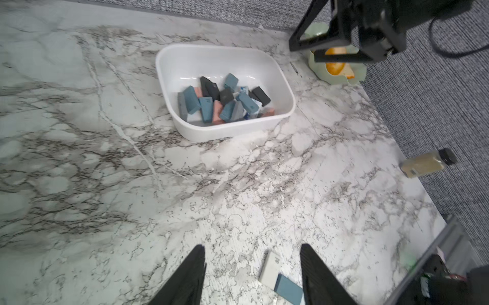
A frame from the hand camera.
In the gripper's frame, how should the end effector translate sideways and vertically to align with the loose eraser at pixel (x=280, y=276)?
right by 4.8 cm, down by 19.0 cm

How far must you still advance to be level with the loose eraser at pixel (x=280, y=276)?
9.6 cm

